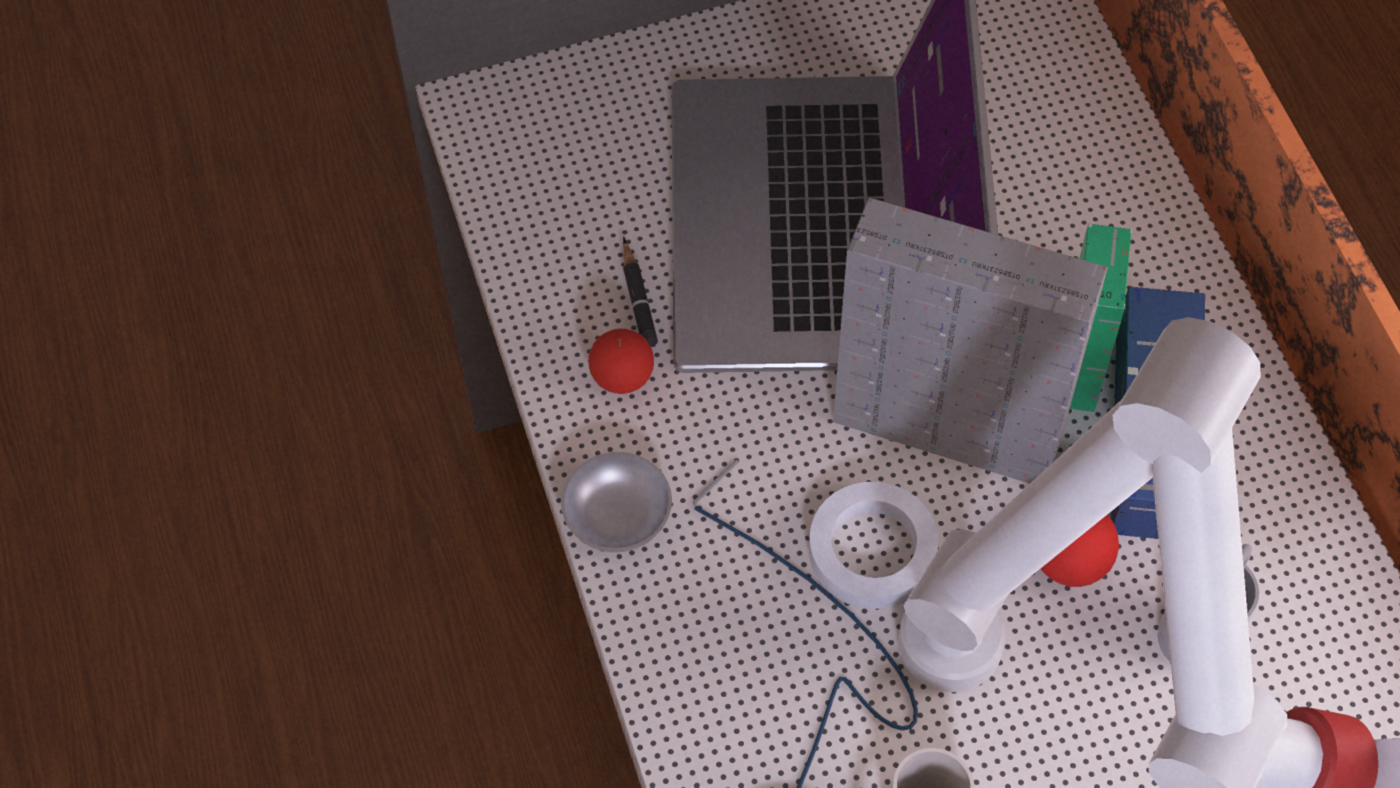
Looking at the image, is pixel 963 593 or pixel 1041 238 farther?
pixel 1041 238

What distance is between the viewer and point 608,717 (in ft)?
8.74

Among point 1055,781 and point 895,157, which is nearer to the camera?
point 1055,781

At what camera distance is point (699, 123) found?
2.19 meters

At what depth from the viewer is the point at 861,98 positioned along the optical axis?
2.20 metres

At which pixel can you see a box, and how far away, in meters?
(961, 340), 1.837 meters

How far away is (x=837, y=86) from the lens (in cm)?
221.1

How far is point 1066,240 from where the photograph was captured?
2131mm

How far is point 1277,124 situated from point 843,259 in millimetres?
419

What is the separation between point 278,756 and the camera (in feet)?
8.68

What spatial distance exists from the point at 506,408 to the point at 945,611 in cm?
115.2

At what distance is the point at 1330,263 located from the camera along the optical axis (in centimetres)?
198.9

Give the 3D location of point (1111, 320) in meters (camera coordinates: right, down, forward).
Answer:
(0.354, -0.063, 1.898)

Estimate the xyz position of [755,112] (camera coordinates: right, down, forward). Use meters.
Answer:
(0.055, -0.280, 2.197)

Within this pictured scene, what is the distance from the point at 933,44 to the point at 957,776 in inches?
27.85

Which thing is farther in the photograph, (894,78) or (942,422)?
(894,78)

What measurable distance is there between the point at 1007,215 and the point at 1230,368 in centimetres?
77.0

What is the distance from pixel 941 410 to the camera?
194.5 cm
